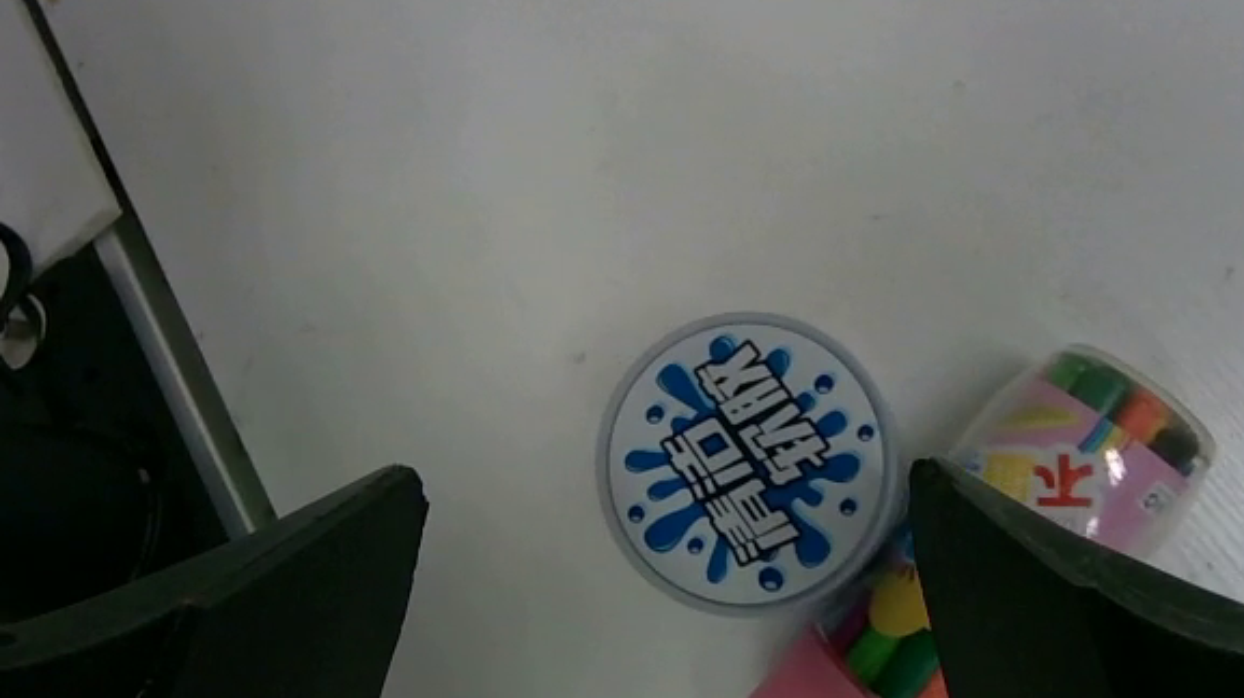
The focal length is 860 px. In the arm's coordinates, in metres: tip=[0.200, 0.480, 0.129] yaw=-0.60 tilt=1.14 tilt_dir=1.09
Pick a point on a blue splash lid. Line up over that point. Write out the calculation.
Blue splash lid: at (749, 470)
Where the gripper would land: (701, 496)
Error right in the picture ≈ 0.010 m
Error up in the picture ≈ 0.005 m
Picture right, in the arm's axes = (cos(yaw), sin(yaw)) = (cos(-0.60), sin(-0.60)) = (0.825, -0.565)
Picture up, in the arm's axes = (-sin(yaw), cos(yaw)) = (0.565, 0.825)
Move = error right × picture right + error up × picture up = 0.010 × (0.825, -0.565) + 0.005 × (0.565, 0.825) = (0.011, -0.002) m
Target = tip + move = (0.200, 0.480) + (0.011, -0.002) = (0.211, 0.478) m
Length of the move = √(0.011² + (-0.002)²) = 0.011 m
Lined up before the move (within 0.02 m)? 0.011 < 0.02, so yes
